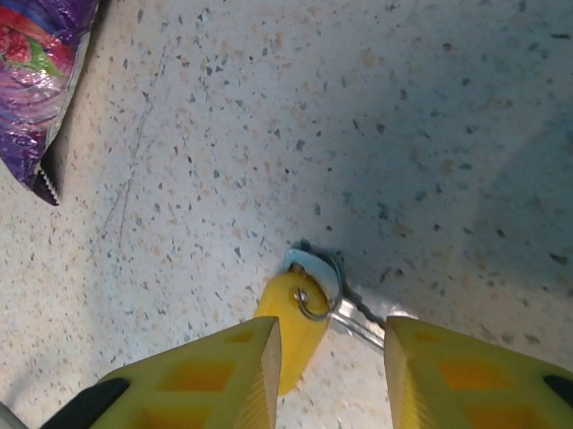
How much lateral travel brings the tool tip in line with the purple packet at <47, 54>, in centimeters? Just the number. Count left as positive.
9.6

how far r the fingers from the yellow-headed key at <292, 326>
[centimeters] Just the number.
2.5

How much further along its pointing direction must the tool tip go to reach the level of the purple packet at <47, 54>, in centimeters? Just the number.
7.1

